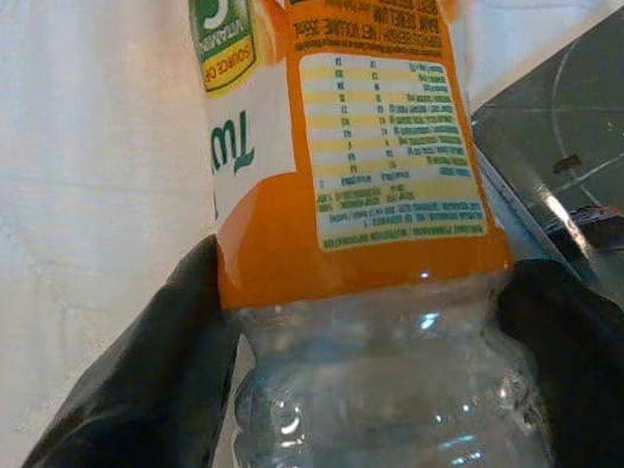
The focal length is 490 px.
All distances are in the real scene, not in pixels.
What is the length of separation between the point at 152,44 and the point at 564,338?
11.3 cm

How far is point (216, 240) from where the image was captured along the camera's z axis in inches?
3.38

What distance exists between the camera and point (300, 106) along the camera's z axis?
73mm

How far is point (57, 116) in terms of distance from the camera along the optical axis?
124 millimetres

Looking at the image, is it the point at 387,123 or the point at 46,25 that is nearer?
the point at 387,123

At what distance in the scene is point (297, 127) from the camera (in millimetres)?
73

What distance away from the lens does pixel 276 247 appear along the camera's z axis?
0.07 metres

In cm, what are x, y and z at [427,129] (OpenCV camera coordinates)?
(1.8, -1.7, 7.7)

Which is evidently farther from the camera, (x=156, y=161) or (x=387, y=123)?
(x=156, y=161)

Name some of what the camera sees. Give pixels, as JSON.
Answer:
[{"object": "clear plastic bottle", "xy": [344, 118]}]

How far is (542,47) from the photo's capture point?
0.10 metres

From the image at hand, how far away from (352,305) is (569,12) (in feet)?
0.29

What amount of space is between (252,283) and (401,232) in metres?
0.02

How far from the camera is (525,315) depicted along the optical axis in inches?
3.23

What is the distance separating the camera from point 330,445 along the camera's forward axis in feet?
0.24

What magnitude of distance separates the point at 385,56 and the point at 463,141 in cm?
1.9

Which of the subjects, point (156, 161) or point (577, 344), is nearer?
point (577, 344)

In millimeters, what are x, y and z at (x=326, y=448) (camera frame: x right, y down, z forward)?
(2, 32, 72)
